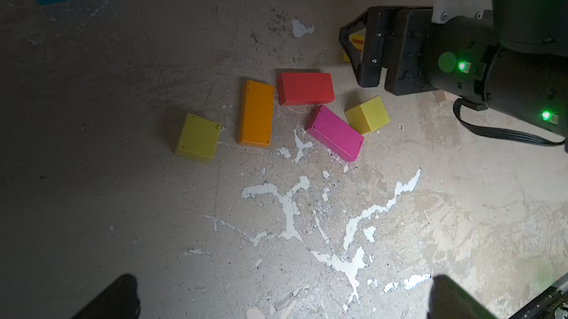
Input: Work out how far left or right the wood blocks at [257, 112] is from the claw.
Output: left by 0.9 inches
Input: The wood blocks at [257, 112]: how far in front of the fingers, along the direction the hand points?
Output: 7.7 inches
